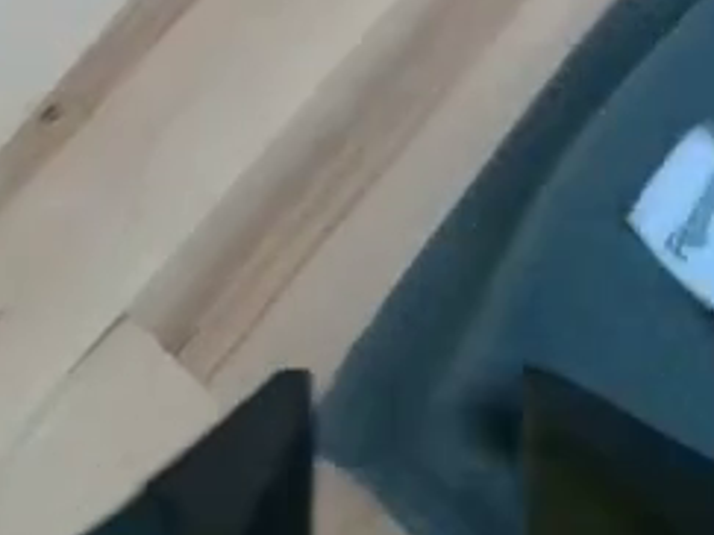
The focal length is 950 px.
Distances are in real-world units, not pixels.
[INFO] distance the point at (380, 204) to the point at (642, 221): 1.9 in
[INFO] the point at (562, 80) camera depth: 6.7 in
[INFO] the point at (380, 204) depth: 7.2 in
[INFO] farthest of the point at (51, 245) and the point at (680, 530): The point at (51, 245)
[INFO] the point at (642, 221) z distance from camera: 6.3 in
